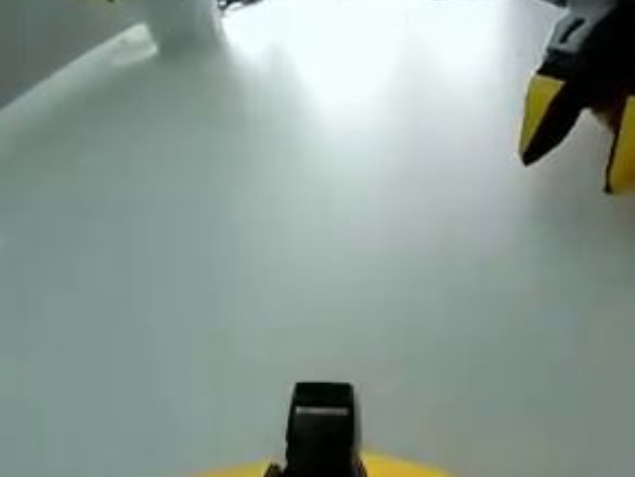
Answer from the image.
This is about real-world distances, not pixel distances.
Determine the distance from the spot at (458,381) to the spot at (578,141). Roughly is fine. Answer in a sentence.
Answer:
The real-world distance between the spot at (458,381) and the spot at (578,141) is approximately 0.20 m.
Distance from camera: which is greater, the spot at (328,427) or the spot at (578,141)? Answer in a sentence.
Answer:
Between the spot at (578,141) and the spot at (328,427), the one that lies farther from the camera is the spot at (578,141).
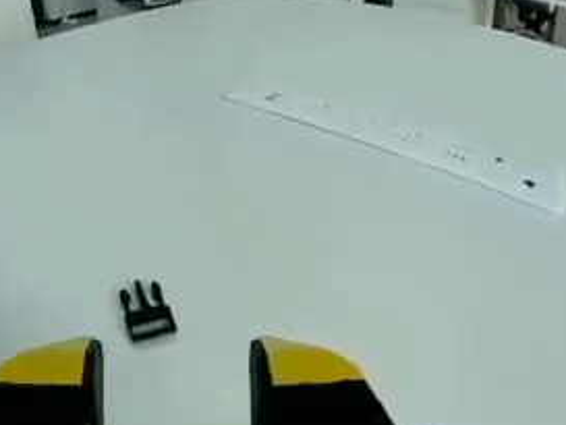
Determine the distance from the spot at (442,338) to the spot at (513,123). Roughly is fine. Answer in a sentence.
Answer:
The real-world distance between the spot at (442,338) and the spot at (513,123) is approximately 0.26 m.
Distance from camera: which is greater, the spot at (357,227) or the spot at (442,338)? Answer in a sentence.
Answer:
Between the spot at (442,338) and the spot at (357,227), the one that lies farther from the camera is the spot at (357,227).
